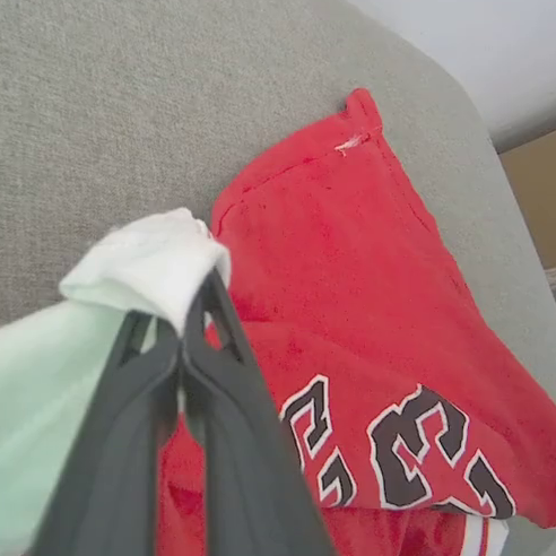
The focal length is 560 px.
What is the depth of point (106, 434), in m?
0.068
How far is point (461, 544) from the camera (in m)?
0.259
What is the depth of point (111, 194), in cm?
21.4
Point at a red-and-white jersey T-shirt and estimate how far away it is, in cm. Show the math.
Position in the image: (442, 448)
Edges: (241, 172), (504, 534)
Size in the image = sqrt((504 - 241)**2 + (534 - 172)**2) = 447 px
Physical size ~ 22.3 cm
Distance = focal length * physical size / size in the image = 560 * 22.3 / 447 = 27.9 cm
